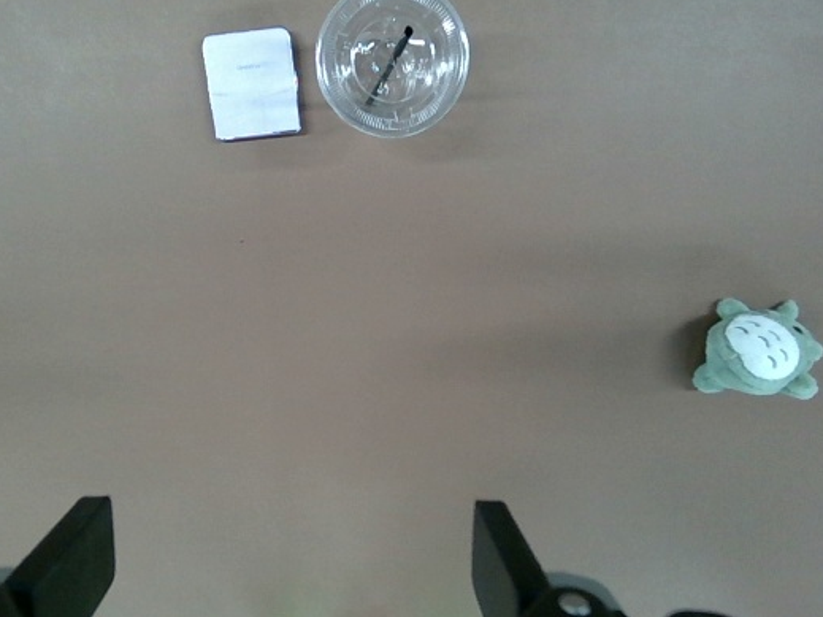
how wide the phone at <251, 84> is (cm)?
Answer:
7.6 cm
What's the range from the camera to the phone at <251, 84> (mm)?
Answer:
516 mm
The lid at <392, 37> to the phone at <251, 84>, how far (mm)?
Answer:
166 mm
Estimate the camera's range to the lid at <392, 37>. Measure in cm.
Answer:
39.0 cm
